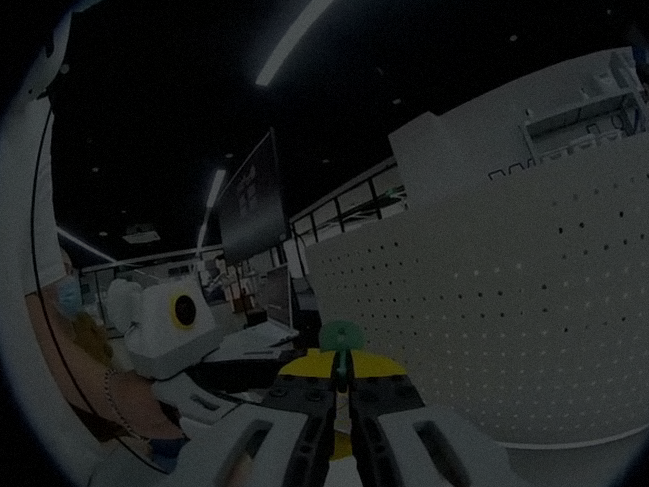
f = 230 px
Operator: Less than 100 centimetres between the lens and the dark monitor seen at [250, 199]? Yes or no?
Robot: Yes
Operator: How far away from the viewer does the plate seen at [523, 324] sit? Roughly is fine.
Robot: 16 centimetres
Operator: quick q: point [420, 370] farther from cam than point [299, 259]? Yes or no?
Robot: No
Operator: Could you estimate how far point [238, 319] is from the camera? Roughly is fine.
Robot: 417 centimetres
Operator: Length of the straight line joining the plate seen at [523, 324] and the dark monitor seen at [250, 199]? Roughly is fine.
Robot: 82 centimetres
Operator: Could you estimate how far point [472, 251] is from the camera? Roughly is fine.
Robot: 21 centimetres
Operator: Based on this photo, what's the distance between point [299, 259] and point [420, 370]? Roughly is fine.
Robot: 484 centimetres
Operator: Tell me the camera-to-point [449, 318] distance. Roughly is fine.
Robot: 24 centimetres
